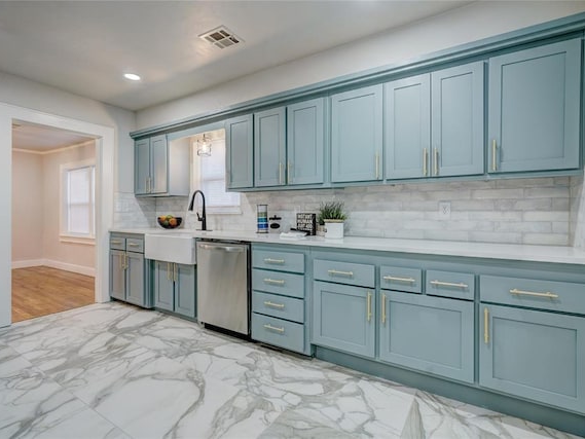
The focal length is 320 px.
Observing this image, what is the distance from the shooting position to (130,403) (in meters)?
1.92

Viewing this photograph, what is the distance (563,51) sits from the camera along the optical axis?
74.9 inches

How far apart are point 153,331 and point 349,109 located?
280cm

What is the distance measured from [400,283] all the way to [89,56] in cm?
342

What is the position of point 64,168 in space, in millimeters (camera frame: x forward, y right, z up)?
(6486, -4747, 1066)

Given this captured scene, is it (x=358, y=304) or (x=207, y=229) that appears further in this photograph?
(x=207, y=229)

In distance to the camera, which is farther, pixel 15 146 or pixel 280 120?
pixel 15 146

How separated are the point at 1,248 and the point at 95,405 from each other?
240 centimetres

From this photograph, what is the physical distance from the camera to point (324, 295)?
7.96 ft

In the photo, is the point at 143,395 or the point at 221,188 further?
the point at 221,188

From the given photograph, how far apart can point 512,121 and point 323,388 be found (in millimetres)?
2110

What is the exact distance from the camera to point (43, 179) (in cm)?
699

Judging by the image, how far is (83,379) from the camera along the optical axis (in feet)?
7.20

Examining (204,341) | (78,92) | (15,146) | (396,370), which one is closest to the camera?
(396,370)

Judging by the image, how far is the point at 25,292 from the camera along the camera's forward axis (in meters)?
4.59

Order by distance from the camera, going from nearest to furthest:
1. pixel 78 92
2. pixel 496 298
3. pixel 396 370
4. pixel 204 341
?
pixel 496 298 → pixel 396 370 → pixel 204 341 → pixel 78 92

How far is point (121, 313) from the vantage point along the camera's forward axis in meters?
3.72

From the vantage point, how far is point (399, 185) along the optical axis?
2.73 meters

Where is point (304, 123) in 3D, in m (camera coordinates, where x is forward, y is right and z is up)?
(2.88, 0.11, 0.87)

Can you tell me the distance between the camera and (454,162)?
2.22m

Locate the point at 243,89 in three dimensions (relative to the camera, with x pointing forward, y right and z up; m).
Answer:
(3.50, -0.55, 1.44)

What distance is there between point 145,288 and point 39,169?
543 centimetres

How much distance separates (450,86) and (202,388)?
2.67 meters
